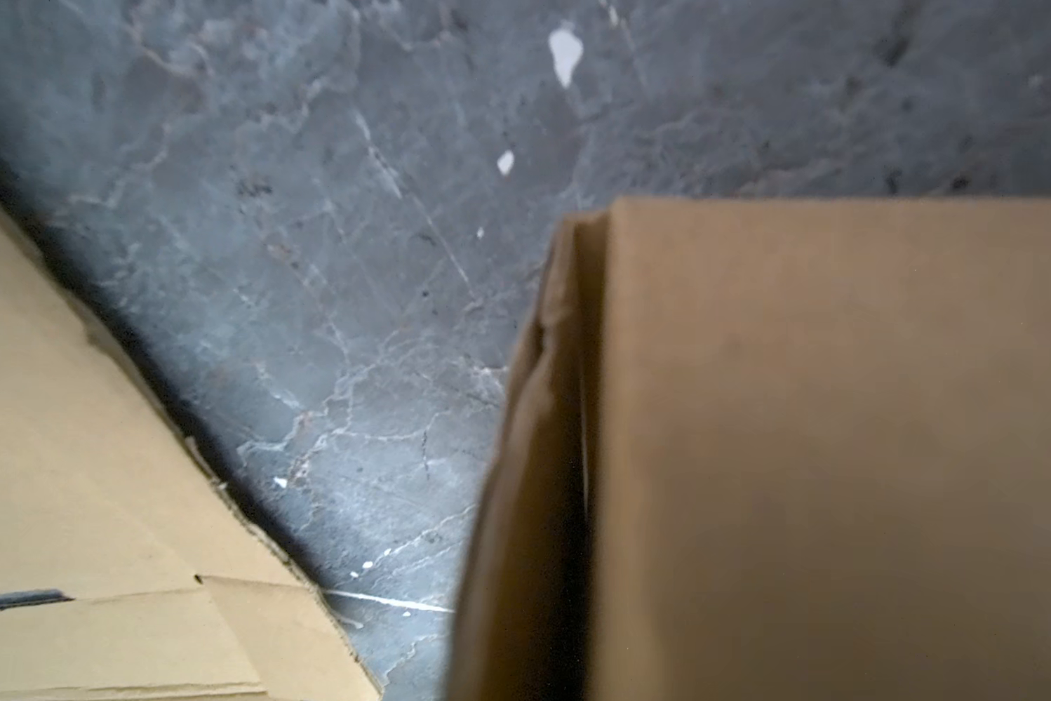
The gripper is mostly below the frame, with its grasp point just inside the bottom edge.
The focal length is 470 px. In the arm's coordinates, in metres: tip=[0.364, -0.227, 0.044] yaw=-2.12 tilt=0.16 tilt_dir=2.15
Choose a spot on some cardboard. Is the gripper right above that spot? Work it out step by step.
Cardboard: pixel (146, 638)
Where the gripper would land: (586, 520)
Offset right in the picture ≈ -0.156 m
Offset up in the picture ≈ -0.069 m
Picture right, in the arm's axes = (cos(yaw), sin(yaw)) = (cos(-2.12), sin(-2.12)) = (-0.522, -0.853)
Picture up, in the arm's axes = (-sin(yaw), cos(yaw)) = (0.853, -0.522)
Move = offset right × picture right + offset up × picture up = -0.156 × (-0.522, -0.853) + (-0.069) × (0.853, -0.522) = (0.023, 0.169) m
New position = tip + move = (0.364, -0.227) + (0.023, 0.169) = (0.387, -0.058) m
Distance to move = √(0.023² + 0.169²) = 0.171 m
Lined up (within 0.02 m)? 0.171 ≥ 0.02, so no
